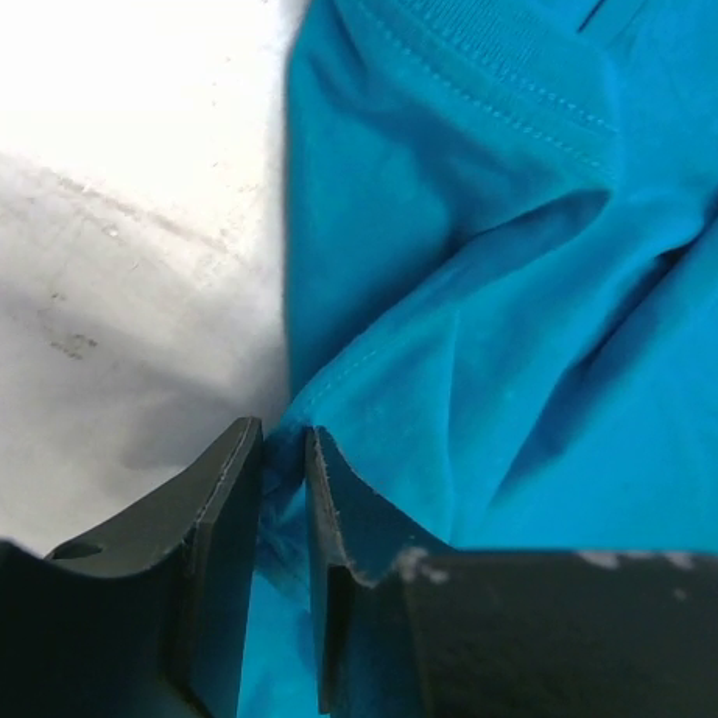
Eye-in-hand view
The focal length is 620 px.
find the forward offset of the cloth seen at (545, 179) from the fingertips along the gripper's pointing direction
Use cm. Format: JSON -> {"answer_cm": 5.9}
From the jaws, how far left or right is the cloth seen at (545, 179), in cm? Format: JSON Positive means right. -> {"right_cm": 6.8}
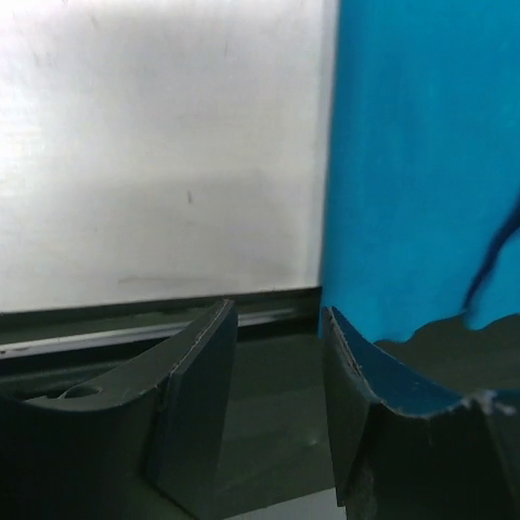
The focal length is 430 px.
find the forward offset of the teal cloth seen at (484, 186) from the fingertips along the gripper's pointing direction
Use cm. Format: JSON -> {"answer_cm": 6.3}
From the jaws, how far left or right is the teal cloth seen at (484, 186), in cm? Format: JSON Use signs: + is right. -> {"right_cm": 8.8}
